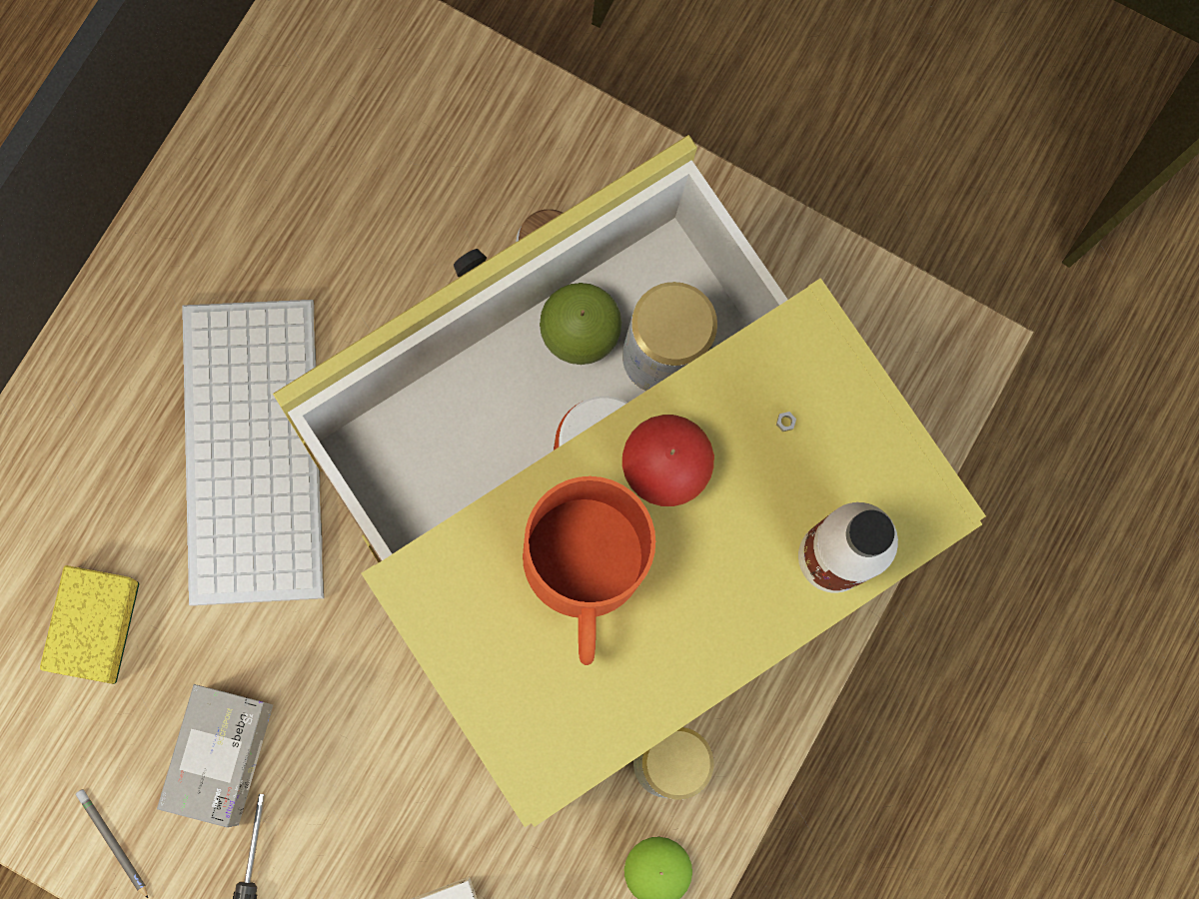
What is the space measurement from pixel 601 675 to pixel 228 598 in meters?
0.597

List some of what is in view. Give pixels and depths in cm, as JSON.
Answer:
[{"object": "keyboard", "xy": [249, 455], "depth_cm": 182.8}, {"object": "pen", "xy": [111, 842], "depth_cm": 176.6}]

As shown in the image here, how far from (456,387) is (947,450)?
59.5cm

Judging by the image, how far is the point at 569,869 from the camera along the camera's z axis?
1.793 metres

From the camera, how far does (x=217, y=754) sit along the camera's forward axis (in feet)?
5.642

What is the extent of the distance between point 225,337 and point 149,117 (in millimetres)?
227

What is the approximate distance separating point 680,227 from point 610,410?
234 mm

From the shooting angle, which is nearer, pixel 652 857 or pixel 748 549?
pixel 748 549

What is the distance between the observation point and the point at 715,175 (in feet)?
6.302

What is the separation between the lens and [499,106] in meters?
1.921

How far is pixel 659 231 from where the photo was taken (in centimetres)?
155.7

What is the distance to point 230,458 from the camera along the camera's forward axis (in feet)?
6.003

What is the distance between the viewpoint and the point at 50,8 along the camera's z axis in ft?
9.185

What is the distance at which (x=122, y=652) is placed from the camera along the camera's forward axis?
1.801 metres

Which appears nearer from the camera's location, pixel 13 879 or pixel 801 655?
pixel 801 655

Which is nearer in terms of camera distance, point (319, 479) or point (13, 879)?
point (319, 479)

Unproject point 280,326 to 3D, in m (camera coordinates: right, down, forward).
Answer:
(-0.320, -0.124, 1.855)

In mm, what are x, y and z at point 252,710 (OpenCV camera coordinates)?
(-324, 244, 1728)
